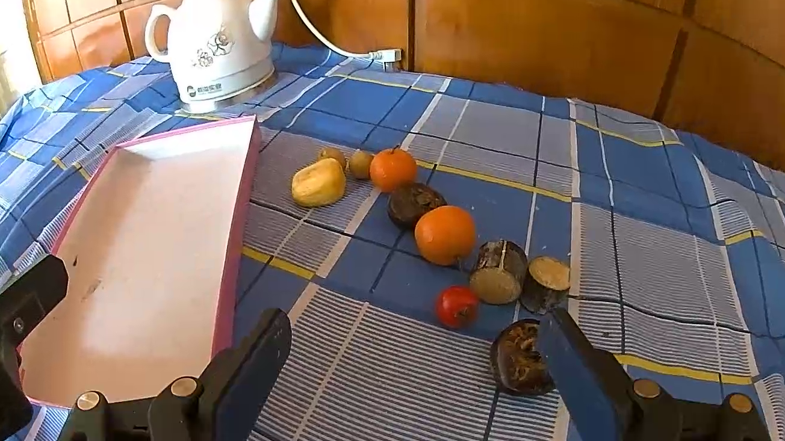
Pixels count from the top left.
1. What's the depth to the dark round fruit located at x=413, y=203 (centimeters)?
Maybe 27.5 cm.
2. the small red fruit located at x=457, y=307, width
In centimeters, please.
2.5 cm
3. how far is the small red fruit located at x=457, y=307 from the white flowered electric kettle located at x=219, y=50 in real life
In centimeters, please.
About 40.9 cm apart.
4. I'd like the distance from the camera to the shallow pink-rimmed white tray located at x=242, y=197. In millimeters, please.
About 270 mm.
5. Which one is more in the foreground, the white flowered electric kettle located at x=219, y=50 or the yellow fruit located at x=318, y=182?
The yellow fruit is the nearer one.
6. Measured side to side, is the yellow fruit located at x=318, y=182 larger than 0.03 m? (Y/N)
Y
